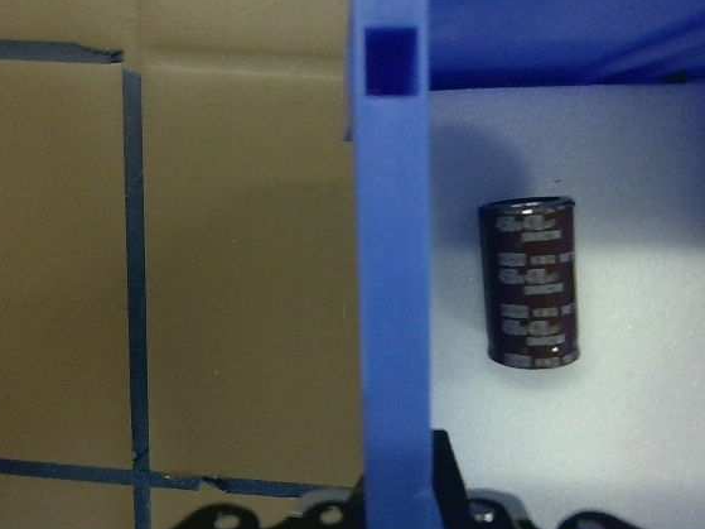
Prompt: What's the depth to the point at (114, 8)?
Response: 30.2 centimeters

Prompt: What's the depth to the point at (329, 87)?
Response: 30.0 centimeters

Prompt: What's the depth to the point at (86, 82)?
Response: 31.0 centimeters

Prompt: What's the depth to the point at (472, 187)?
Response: 27.7 centimeters

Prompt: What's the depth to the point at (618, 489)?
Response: 29.9 centimeters

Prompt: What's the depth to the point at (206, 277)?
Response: 32.4 centimeters

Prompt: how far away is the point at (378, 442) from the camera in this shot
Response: 10.0 centimeters

